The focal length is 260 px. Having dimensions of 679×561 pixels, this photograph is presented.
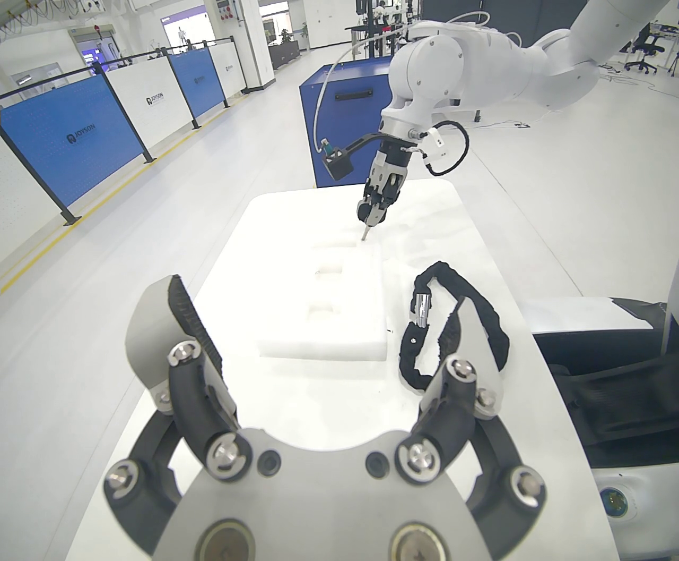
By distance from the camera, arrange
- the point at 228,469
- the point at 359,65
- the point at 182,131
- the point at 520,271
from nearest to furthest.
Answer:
1. the point at 228,469
2. the point at 359,65
3. the point at 520,271
4. the point at 182,131

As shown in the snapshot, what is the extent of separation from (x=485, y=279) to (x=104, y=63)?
193.02 inches

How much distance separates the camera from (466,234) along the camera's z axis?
544 mm

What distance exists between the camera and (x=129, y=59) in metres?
3.229

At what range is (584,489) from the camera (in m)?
0.232

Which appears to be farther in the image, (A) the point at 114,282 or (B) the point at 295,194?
(A) the point at 114,282

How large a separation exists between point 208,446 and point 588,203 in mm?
2305

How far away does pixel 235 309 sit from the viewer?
49.1 cm

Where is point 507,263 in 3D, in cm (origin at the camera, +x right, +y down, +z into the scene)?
(95.4, -11.0, 129.4)

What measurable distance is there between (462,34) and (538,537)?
22.51 inches

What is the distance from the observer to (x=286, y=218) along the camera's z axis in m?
0.689

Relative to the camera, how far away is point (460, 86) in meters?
0.335

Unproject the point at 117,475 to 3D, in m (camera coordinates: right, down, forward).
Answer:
(-0.055, 0.051, 0.063)

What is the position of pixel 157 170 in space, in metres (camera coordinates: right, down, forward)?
(-2.236, -1.526, 3.290)

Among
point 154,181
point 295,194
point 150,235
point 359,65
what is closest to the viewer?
point 295,194

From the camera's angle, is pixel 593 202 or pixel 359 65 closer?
pixel 359 65

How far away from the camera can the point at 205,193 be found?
2.475 meters

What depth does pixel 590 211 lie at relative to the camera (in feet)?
4.777

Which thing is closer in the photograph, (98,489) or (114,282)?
(98,489)

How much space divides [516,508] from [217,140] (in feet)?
14.880

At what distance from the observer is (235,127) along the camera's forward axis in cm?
398.0

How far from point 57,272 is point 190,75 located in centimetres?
399.0

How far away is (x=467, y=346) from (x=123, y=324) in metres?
1.830
